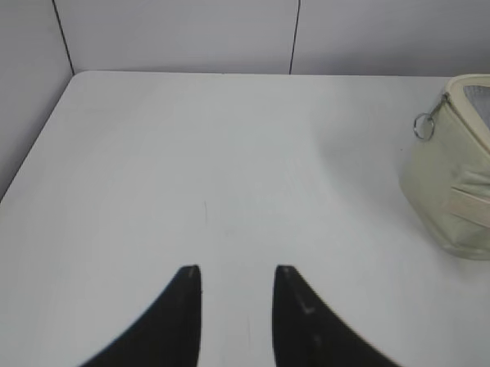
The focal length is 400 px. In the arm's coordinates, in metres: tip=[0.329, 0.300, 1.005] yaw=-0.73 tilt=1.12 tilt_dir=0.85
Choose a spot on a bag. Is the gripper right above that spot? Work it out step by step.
Bag: at (449, 171)
Going straight down, the gripper lands: below the image
Error right in the image ≈ 0.205 m
Error up in the image ≈ 0.220 m
Image right, in the arm's axes = (cos(yaw), sin(yaw)) = (cos(-0.73), sin(-0.73)) = (0.745, -0.667)
Image up, in the arm's axes = (-sin(yaw), cos(yaw)) = (0.667, 0.745)
Move = error right × image right + error up × image up = 0.205 × (0.745, -0.667) + 0.220 × (0.667, 0.745) = (0.299, 0.027) m
Target = tip + move = (0.329, 0.300) + (0.299, 0.027) = (0.628, 0.327) m
Length of the move = √(0.299² + 0.027²) = 0.300 m
Lined up (within 0.02 m)? 0.300 ≥ 0.02, so no
